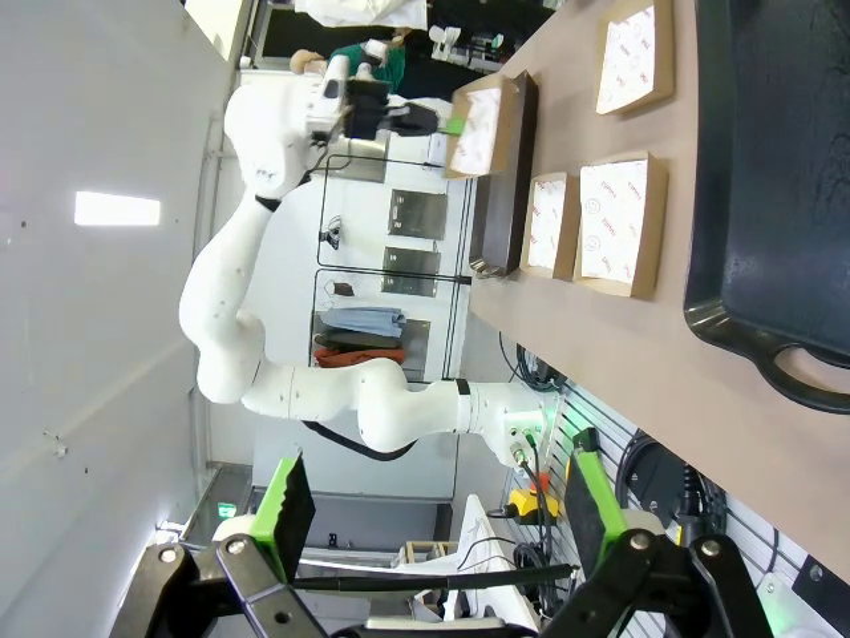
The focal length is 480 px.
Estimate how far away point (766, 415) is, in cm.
27.4
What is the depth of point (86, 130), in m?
1.851
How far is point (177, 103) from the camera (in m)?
2.881
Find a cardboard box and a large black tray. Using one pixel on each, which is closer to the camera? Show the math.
Cardboard box: pixel (562, 233), depth ≈ 60.4 cm
Large black tray: pixel (768, 278), depth ≈ 28.1 cm
Comparison: 28.1 < 60.4
Closer to the camera: large black tray
